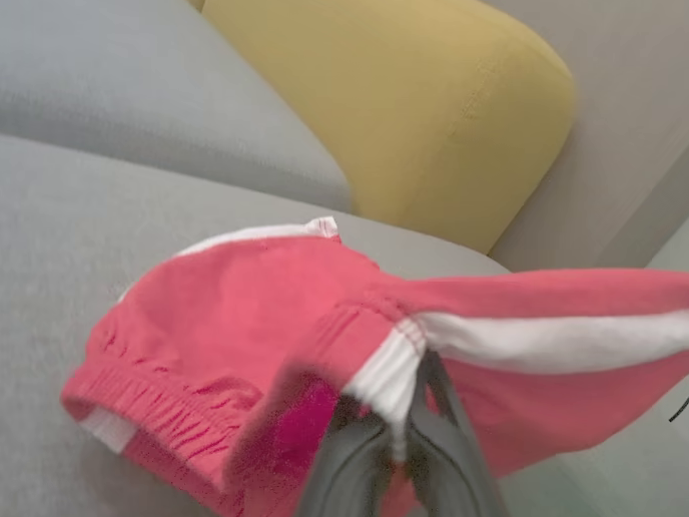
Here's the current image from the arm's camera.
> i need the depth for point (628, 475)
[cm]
approximately 38.4 cm
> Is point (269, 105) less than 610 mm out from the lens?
nope
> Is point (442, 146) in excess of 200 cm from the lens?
nope
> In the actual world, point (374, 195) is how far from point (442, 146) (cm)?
approximately 14.4 cm
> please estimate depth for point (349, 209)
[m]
approximately 0.837 m
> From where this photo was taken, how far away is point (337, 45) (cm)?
approximately 100.2 cm
